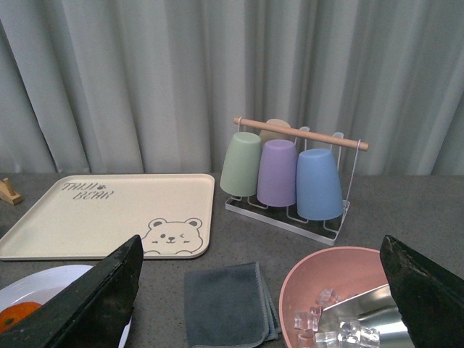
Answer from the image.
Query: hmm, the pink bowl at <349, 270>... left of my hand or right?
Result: Right.
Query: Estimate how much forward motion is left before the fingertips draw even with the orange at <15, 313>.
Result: 14.8cm.
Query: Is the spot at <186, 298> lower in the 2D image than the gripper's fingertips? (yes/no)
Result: Yes.
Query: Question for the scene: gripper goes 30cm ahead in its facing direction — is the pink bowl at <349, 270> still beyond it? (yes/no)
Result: No.
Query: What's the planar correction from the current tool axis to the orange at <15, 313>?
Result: Left 28.0cm, down 25.8cm.
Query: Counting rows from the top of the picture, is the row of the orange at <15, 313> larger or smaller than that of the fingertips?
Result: Larger.
